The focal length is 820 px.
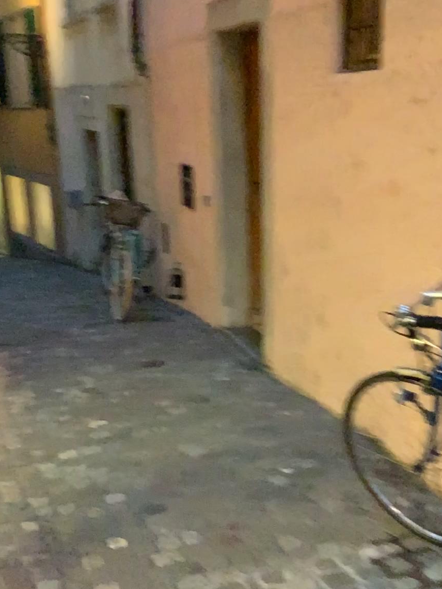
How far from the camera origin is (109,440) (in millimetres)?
3973

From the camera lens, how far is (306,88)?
173 inches

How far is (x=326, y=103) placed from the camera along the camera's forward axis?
4.16 m

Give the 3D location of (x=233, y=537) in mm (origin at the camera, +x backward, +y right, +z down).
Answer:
(-2879, 44, 867)

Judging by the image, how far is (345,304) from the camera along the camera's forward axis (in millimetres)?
4029

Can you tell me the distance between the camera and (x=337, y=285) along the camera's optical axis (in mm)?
4124

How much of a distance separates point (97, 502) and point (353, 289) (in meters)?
1.58

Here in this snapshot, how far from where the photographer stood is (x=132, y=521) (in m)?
3.05

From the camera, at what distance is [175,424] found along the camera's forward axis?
416 centimetres

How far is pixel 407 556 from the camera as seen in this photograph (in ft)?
8.76

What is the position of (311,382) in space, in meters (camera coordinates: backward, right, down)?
(-4.60, 0.51, 0.50)

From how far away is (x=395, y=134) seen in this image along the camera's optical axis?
134 inches

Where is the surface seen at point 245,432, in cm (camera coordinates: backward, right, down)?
(-397, 12, 68)
